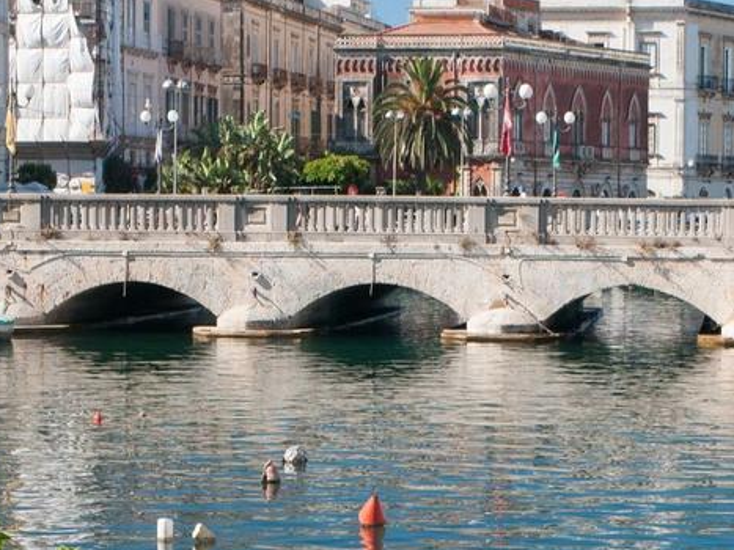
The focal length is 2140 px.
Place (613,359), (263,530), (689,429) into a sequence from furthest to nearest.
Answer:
(613,359), (689,429), (263,530)

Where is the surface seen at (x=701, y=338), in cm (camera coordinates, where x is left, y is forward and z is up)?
(-890, 5678, -169)

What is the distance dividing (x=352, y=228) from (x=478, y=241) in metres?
3.39

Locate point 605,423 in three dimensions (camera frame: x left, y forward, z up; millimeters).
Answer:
(-4333, 38699, -2690)

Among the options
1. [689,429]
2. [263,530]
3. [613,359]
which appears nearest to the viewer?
[263,530]

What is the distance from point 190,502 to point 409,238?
27.4 meters

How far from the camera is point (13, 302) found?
5731 cm

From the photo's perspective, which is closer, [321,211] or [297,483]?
[297,483]

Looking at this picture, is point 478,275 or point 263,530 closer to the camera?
point 263,530

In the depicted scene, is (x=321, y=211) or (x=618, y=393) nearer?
(x=618, y=393)

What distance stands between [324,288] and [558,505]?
27.9m

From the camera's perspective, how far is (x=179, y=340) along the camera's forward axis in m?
57.8

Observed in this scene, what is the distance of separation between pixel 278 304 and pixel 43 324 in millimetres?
6387

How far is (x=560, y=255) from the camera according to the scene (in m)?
55.4

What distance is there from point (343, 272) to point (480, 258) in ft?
11.9

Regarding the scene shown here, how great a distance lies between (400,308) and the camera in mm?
73306

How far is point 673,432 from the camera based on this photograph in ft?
123

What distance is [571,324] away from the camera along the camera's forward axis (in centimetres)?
6230

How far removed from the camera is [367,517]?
88.0 ft

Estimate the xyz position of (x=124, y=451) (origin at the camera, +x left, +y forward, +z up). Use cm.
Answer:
(388, 3444, -284)

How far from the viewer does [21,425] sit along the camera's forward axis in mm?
37837

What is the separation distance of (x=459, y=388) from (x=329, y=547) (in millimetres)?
19374

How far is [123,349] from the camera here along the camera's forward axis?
54419 millimetres
